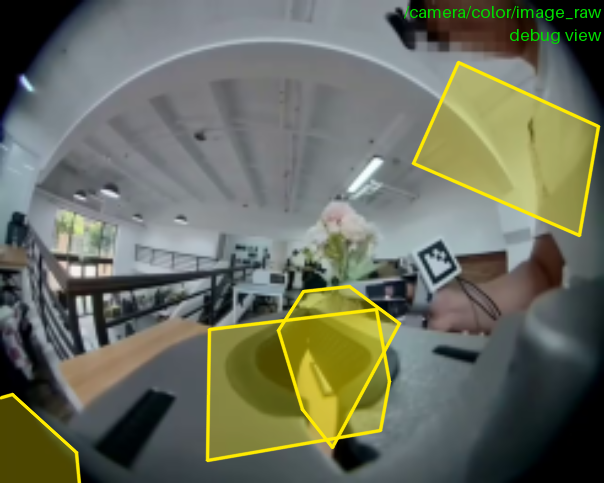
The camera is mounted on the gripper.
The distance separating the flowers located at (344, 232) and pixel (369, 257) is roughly 7 cm.
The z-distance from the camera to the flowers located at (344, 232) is 22 cm.
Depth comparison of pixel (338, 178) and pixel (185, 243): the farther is pixel (185, 243).
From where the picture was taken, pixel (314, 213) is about 628 cm away.
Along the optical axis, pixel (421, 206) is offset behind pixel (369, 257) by 235 cm.
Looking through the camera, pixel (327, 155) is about 277 cm away.
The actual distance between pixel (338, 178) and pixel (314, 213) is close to 281 cm.
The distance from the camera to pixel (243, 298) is 303 cm.
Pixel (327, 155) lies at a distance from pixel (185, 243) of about 699 cm.
